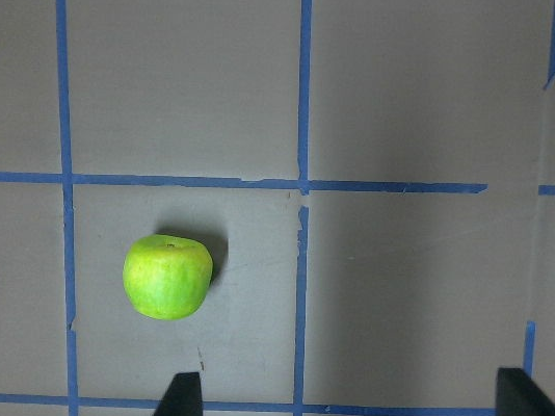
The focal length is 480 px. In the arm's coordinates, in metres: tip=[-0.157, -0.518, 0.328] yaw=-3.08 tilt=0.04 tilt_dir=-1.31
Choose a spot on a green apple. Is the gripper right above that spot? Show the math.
Green apple: pixel (167, 269)
Where the gripper would land: (326, 240)
Gap right in the picture: about -0.141 m
Gap up in the picture: about -0.012 m
Picture right, in the arm's axes = (cos(yaw), sin(yaw)) = (cos(-3.08), sin(-3.08)) = (-0.998, -0.062)
Picture up, in the arm's axes = (-sin(yaw), cos(yaw)) = (0.062, -0.998)
Move = gap right * picture right + gap up * picture up = -0.141 * (-0.998, -0.062) + (-0.012) * (0.062, -0.998) = (0.140, 0.021) m
New position = tip + move = (-0.157, -0.518) + (0.140, 0.021) = (-0.017, -0.497) m
Distance to move = sqrt(0.140^2 + 0.021^2) = 0.142 m
Lined up (within 0.02 m)? 0.142 >= 0.02, so no
